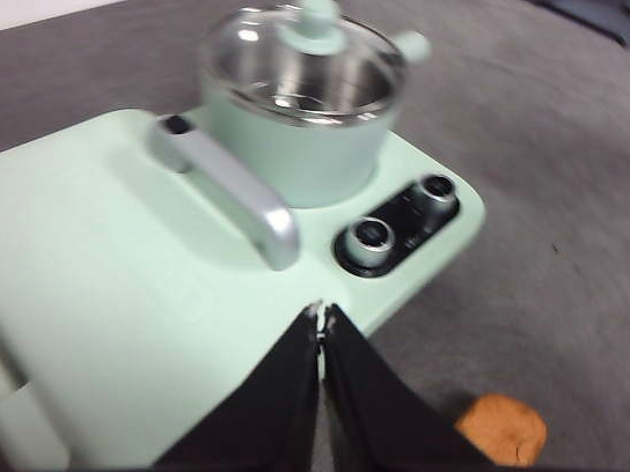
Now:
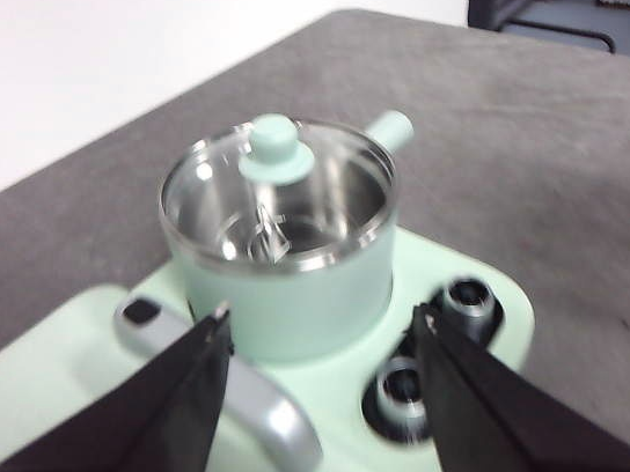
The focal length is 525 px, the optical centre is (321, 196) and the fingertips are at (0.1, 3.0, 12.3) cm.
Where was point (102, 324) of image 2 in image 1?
[133, 134]
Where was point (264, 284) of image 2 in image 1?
[281, 125]
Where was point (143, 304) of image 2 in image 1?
[179, 120]
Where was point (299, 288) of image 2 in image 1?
[306, 136]
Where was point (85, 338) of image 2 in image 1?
[117, 141]
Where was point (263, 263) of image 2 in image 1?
[281, 112]
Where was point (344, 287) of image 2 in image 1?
[340, 150]
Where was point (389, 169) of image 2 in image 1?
[400, 74]
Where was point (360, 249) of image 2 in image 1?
[360, 121]
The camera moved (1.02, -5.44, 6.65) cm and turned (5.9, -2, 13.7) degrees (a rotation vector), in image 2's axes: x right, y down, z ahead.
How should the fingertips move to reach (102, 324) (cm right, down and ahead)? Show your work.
Match in image 1: (133, 134)
Lens distortion: small
Without the rotation = (133, 134) rotated by (-5.9, 2, -13.7) degrees = (151, 232)
Parallax in y = 232 − 324 = -92 px
Pixels from centre = 232 − 196 = 36 px
Depth = (focal length × move down − pixels from centre × move ahead) ÷ parallax = (525 × (-5.44) − 36 × 6.65) ÷ (-92) = (-2856 − 239.4) ÷ (-92) = -3095.4 ÷ (-92) = 33.6 cm
Right of the camera ≈ -13.9 cm
Down from the camera ≈ 8.2 cm
Offset = (right, down, depth) − fingertips = (-13.9, 8.2, 33.6) − (0.1, 3.0, 12.3) = (-14.0, 5.2, 21.3) cm
Between the fingers? no
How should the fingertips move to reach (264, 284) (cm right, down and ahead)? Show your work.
Match in image 1: (281, 125)
Lens distortion: small
Without the rotation = (281, 125) rotated by (-5.9, 2, -13.7) degrees = (290, 188)
Parallax in y = 188 − 284 = -96 px
Pixels from centre = 188 − 196 = -8 px
Depth = (focal length × move down − pixels from centre × move ahead) ÷ parallax = (525 × (-5.44) − (-8) × 6.65) ÷ (-96) = (-2856 − (-53.2)) ÷ (-96) = -2802.8 ÷ (-96) = 29.2 cm
Right of the camera = (x − centre x) × depth ÷ focal length = (264 − 321) × 29.2 ÷ 525 = -3.2 cm
Down from the camera = (y − centre y) × depth ÷ focal length = (284 − 196) × 29.2 ÷ 525 = 4.9 cm
Offset = (right, down, depth) − fingertips = (-3.2, 4.9, 29.2) − (0.1, 3.0, 12.3) = (-3.3, 1.9, 16.9) cm
Between the fingers? no
